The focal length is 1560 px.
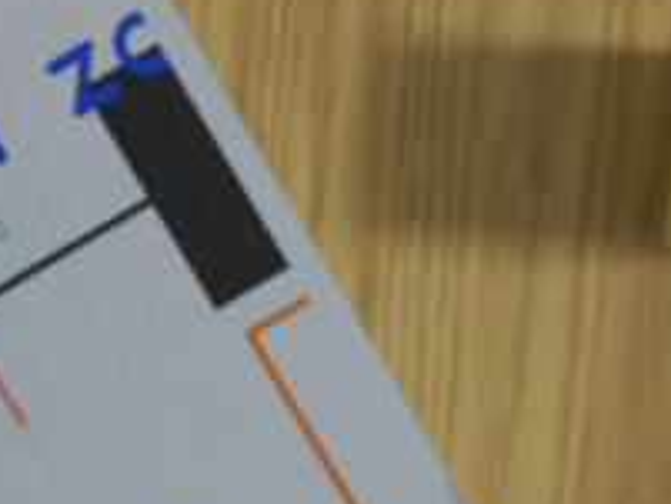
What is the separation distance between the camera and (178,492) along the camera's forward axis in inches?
9.34

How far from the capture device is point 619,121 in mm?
254

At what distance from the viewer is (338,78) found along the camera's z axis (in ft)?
0.81

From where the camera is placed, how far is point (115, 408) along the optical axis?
234mm

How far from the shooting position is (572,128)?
253 millimetres

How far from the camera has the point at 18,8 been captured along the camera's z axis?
0.22 m

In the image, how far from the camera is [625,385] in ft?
0.86
